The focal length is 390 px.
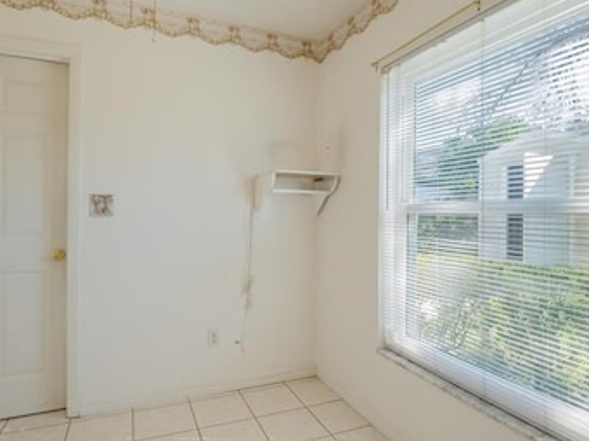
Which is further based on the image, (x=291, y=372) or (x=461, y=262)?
(x=291, y=372)

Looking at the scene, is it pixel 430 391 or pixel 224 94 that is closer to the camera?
pixel 430 391

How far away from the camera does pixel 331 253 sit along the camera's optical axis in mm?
2655

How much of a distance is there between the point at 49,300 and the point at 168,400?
0.94 m

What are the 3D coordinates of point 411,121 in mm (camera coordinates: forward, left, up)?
(2003, -608, 514)

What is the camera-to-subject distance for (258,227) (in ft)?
8.83

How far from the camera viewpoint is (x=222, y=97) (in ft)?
8.45

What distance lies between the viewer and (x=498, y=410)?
1501 mm

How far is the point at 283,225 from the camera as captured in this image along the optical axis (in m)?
2.75

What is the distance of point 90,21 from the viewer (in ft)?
7.48

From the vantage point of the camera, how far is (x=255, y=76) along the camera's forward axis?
8.73ft

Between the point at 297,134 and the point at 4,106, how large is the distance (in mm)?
1737

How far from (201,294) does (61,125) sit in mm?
1322

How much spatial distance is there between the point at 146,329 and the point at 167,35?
184 centimetres

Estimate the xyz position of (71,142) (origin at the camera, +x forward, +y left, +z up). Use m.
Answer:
(2.23, 1.26, 0.44)

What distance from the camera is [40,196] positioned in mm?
2286

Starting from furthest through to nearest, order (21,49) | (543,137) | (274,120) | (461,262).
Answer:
(274,120) → (21,49) → (461,262) → (543,137)

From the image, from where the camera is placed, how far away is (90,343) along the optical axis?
2305mm

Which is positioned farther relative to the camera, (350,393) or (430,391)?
(350,393)

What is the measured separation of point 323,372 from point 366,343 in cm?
63

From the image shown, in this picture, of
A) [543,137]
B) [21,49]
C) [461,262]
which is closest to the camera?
[543,137]

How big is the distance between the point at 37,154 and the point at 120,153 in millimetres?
449

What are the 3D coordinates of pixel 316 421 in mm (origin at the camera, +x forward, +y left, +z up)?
(2254, -127, -1156)
